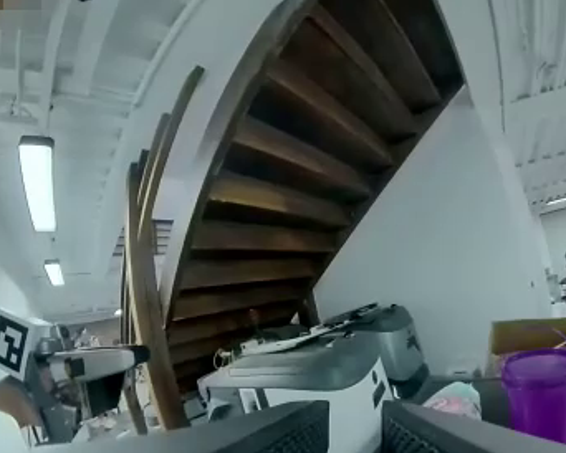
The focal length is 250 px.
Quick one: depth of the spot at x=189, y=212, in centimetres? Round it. 118
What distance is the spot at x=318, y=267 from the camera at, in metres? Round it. 2.11
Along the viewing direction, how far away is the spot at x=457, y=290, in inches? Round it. 52
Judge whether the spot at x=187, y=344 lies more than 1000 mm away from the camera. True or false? true
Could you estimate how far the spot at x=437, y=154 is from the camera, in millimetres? 1522
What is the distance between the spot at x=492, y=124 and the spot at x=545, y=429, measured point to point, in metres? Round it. 2.15
